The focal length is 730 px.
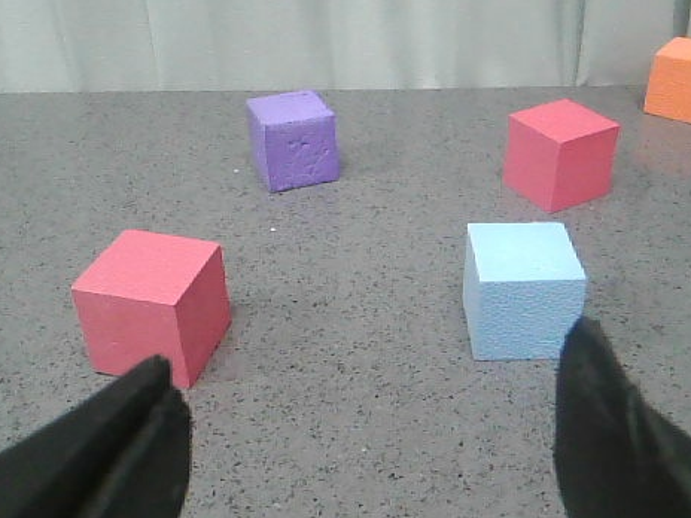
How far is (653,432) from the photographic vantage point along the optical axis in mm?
85

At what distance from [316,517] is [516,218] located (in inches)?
11.62

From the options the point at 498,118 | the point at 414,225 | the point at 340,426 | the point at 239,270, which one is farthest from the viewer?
the point at 498,118

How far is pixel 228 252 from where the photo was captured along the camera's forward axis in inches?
20.78

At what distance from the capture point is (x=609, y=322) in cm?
44.9

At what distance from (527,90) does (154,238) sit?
1.574 ft

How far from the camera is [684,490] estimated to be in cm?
7.6

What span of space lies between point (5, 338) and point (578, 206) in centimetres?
41.2

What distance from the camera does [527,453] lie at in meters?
0.367

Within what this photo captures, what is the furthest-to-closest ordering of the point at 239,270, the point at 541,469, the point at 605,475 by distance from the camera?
the point at 239,270 → the point at 541,469 → the point at 605,475

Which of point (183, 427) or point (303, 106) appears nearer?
point (183, 427)

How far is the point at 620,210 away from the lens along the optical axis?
0.557 m

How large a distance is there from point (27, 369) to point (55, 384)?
0.95 inches

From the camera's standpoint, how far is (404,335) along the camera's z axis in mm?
446

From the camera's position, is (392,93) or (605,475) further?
(392,93)

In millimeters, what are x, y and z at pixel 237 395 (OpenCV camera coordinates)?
(-60, 76, 411)

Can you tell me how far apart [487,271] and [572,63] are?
1.462 feet

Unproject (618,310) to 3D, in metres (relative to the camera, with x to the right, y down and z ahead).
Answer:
(0.174, 0.033, 0.458)

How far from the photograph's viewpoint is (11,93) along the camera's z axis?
2.601 ft

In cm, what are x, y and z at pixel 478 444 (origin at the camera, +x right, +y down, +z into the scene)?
(6.9, 9.5, 37.4)

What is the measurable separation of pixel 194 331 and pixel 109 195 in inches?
9.28

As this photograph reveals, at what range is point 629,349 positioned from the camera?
1.403 ft

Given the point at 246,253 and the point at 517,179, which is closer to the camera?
the point at 246,253
